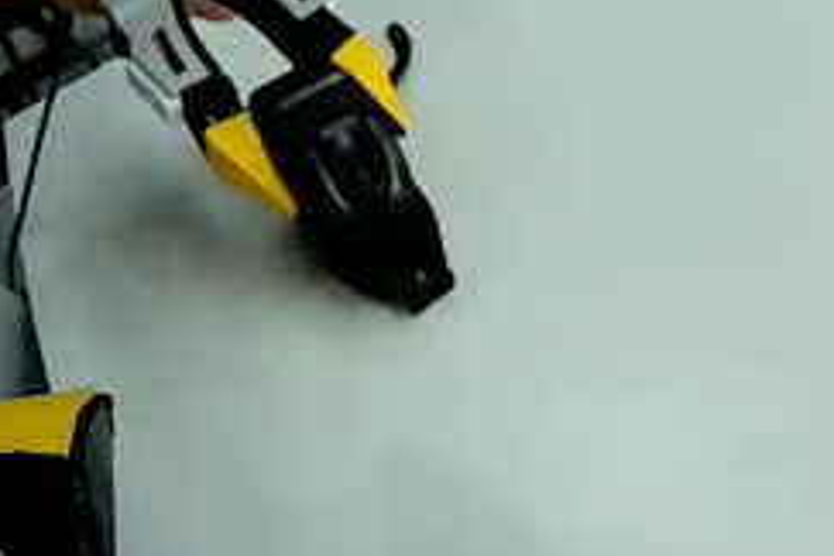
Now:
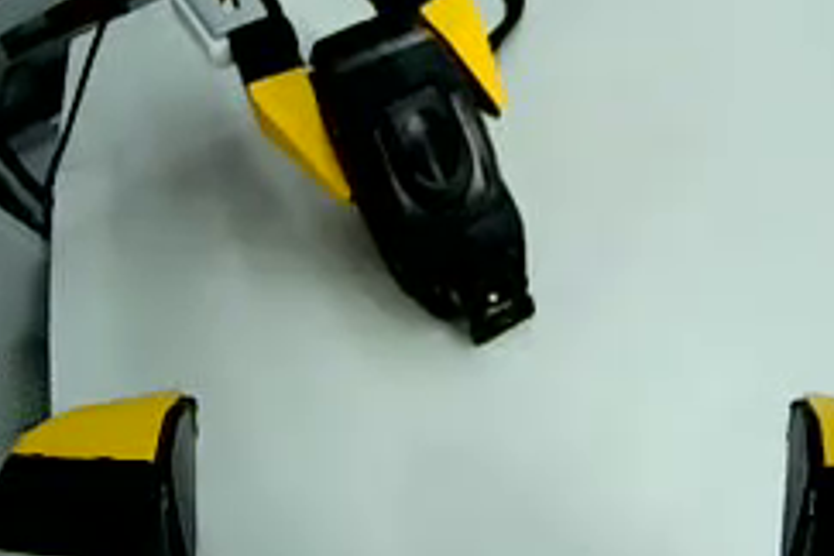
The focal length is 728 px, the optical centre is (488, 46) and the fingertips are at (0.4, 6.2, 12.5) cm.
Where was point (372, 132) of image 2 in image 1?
[309, 154]
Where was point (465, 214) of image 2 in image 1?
[390, 211]
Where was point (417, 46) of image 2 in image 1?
[334, 86]
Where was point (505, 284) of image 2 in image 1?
[429, 263]
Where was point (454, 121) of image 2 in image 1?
[374, 139]
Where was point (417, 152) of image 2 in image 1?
[349, 163]
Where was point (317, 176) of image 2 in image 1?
[266, 198]
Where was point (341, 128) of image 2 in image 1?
[283, 157]
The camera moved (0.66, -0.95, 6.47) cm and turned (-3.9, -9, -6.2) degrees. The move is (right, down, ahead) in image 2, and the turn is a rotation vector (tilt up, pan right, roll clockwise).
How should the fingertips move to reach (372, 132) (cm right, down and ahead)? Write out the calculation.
In image 1: (309, 154)
Lens distortion: too large to triangulate
Depth: about 21.4 cm
Right of the camera = (x - centre x) * depth / focal length = (372 - 488) * 21.4 / 728 = -3.4 cm
Down from the camera = (y - centre y) * depth / focal length = (132 - 46) * 21.4 / 728 = 2.5 cm
From the fingertips = (right, down, depth) - fingertips = (-3.4, 2.5, 21.4) - (0.4, 6.2, 12.5) = (-3.8, -3.7, 8.9) cm
Between the fingers? no
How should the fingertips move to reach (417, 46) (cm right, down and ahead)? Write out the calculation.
In image 1: (334, 86)
Lens distortion: small
Corrected for the turn = (334, 86) rotated by (3.9, 9, 6.2) degrees = (450, 26)
Shift in x = 450 - 417 = 33 px
Pixels from centre = 450 - 488 = -38 px
Depth = (focal length * move right - pixels from centre * move ahead) / shift = (728 * 0.66 - (-38) * 6.47) / 33 = (480.48 - (-245.86)) / 33 = 726.34 / 33 = 22.0 cm
Right of the camera = (x - centre x) * depth / focal length = (417 - 488) * 22.0 / 728 = -2.1 cm
Down from the camera = (y - centre y) * depth / focal length = (46 - 46) * 22.0 / 728 = 0.0 cm
From the fingertips = (right, down, depth) - fingertips = (-2.1, 0.0, 22.0) - (0.4, 6.2, 12.5) = (-2.5, -6.2, 9.5) cm
Between the fingers? no
